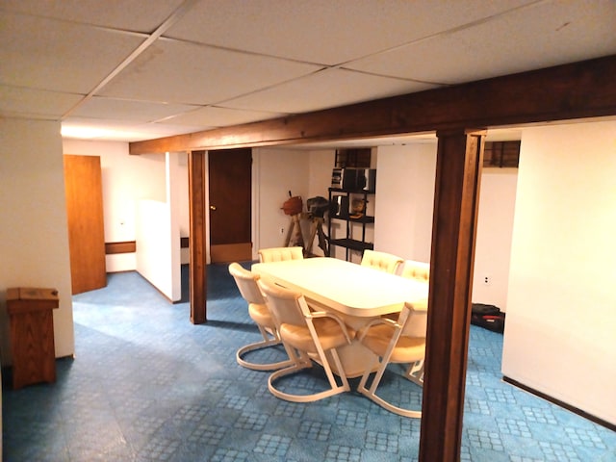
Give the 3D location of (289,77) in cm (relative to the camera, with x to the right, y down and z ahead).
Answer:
(-8, -63, 175)

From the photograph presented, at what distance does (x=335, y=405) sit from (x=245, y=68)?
8.16 ft

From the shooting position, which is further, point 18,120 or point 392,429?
point 18,120

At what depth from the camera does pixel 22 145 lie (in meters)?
3.47

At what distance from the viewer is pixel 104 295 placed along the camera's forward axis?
18.9 feet

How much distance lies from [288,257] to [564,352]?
2.80 meters

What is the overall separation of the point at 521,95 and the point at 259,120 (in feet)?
6.92

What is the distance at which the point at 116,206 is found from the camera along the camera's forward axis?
6766mm

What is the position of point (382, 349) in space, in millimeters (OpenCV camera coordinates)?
(540, 861, 3080)

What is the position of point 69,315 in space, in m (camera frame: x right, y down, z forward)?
(-2.14, 0.76, 3.81)

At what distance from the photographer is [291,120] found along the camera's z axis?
117 inches

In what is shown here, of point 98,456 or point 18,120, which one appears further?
point 18,120

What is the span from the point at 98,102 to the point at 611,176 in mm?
3338

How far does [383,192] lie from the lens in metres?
6.03

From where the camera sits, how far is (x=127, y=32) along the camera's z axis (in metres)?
1.21

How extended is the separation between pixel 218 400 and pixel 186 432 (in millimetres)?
417

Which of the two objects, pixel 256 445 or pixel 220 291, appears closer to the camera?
pixel 256 445

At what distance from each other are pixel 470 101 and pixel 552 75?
34 cm

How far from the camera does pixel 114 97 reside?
7.77 feet

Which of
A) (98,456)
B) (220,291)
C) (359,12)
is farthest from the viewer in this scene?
(220,291)

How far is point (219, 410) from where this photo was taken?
305 centimetres

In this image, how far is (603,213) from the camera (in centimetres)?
290

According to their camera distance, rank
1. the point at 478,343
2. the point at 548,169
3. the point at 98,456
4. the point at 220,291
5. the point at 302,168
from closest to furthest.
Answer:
the point at 98,456
the point at 548,169
the point at 478,343
the point at 220,291
the point at 302,168
